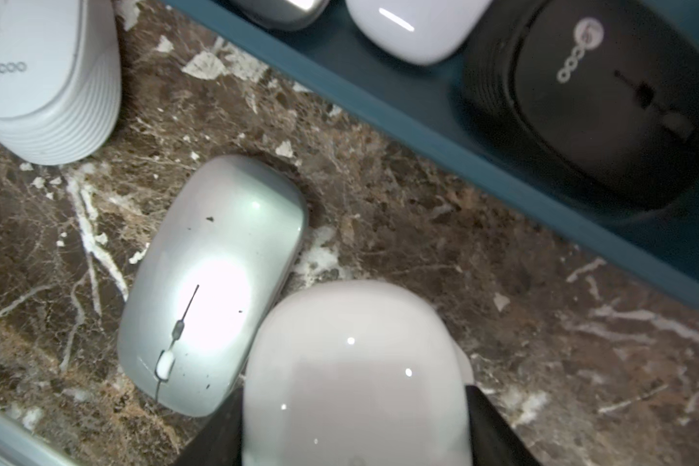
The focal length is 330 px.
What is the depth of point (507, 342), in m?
0.148
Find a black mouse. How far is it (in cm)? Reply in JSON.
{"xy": [581, 69], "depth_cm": 10.5}
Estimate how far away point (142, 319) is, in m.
0.136
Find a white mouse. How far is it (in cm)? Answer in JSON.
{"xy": [38, 35], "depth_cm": 12.8}
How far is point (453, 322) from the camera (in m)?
0.150
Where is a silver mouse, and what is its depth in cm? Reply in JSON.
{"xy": [222, 251], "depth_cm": 13.3}
